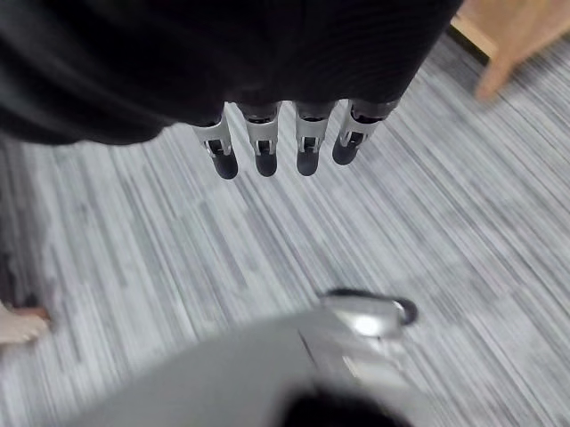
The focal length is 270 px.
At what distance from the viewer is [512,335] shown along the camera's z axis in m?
0.490

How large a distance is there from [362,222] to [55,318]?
0.868 metres

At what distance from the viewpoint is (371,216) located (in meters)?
0.619

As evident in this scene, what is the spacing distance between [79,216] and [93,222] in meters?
0.067

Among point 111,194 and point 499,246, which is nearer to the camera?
point 499,246

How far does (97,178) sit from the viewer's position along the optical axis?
861 millimetres

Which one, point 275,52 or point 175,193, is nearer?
point 275,52

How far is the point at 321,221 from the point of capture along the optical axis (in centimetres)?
63.6

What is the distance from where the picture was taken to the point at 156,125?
6.3 centimetres

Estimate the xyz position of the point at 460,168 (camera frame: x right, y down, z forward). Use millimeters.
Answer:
(387, -120, 572)

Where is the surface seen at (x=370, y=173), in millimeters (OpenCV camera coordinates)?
(220, -123, 640)

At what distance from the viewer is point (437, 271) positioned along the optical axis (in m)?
0.552

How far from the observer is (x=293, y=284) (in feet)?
1.999

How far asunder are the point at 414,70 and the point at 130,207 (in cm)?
85.8

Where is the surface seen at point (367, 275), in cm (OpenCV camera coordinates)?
(19.6, 11.1, 59.4)

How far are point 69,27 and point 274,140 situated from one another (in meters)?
0.107

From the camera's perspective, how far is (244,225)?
67.2 cm

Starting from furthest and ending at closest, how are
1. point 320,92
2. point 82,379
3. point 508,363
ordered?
point 82,379 → point 508,363 → point 320,92

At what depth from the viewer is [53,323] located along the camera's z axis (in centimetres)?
74.6

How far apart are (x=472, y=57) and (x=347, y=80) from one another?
0.753 metres

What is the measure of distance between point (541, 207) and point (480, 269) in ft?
0.538

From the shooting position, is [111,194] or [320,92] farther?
[111,194]

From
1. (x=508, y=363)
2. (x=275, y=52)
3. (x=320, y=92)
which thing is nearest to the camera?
(x=275, y=52)
